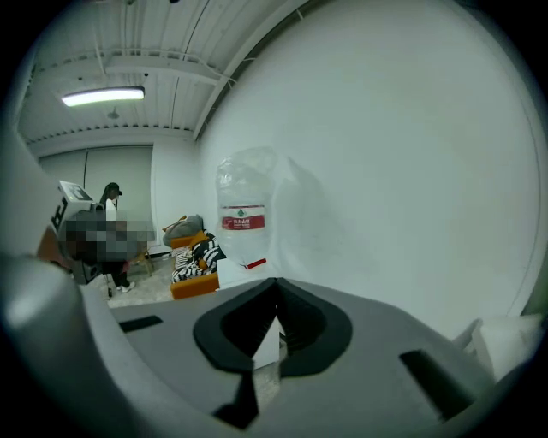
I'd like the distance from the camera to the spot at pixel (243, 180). About 0.52 meters
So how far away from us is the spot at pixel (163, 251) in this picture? About 2.45 meters
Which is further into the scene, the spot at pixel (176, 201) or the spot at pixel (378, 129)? The spot at pixel (176, 201)
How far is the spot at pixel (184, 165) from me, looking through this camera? About 2.66 meters
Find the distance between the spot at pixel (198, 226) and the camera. About 2.45 meters
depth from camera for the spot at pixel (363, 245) About 0.44 meters
